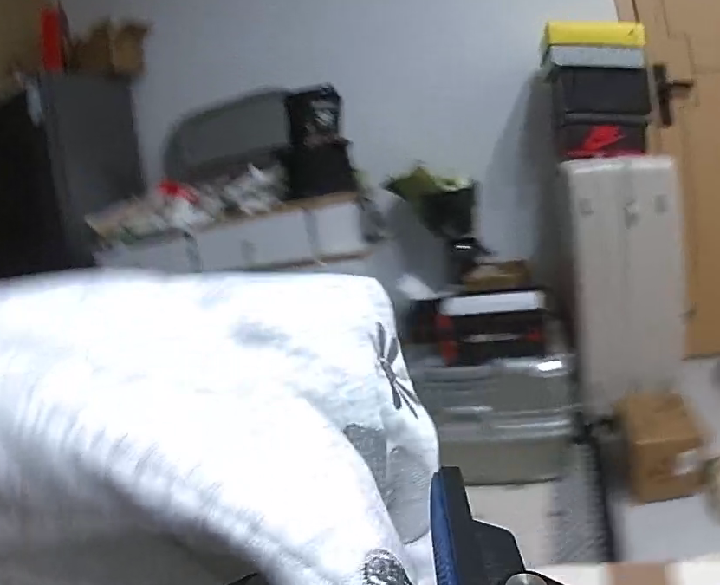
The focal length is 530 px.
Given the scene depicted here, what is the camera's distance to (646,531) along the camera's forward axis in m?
0.92

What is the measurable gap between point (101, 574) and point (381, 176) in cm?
178.3

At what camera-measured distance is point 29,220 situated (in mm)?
1715

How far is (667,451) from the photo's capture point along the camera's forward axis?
98.5 centimetres

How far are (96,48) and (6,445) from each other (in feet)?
7.39

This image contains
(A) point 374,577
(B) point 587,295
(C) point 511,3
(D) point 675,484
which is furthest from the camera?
(C) point 511,3

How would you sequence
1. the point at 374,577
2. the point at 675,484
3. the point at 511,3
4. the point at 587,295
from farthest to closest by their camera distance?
the point at 511,3, the point at 587,295, the point at 675,484, the point at 374,577

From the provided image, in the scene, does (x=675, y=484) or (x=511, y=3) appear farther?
(x=511, y=3)

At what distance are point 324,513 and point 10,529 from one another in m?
0.10

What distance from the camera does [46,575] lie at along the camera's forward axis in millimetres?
121

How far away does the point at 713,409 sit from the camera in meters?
1.31

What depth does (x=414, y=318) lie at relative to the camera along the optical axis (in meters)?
1.37

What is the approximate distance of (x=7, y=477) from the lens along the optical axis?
104 millimetres

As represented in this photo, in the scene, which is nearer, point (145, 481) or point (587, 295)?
point (145, 481)

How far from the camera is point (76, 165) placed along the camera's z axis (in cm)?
169.8

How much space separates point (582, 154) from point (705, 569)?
1150 mm

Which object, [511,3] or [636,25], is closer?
[636,25]

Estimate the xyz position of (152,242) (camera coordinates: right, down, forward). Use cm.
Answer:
(-65.8, -16.9, 161.4)

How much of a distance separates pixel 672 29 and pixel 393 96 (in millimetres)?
999

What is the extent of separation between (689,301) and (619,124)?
78.6cm

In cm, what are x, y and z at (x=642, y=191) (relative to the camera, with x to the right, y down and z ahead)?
(66.1, -25.2, 113.4)

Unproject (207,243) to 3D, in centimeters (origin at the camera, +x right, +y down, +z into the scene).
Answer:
(-45.2, -15.2, 155.3)

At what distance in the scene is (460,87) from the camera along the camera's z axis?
168.5 cm
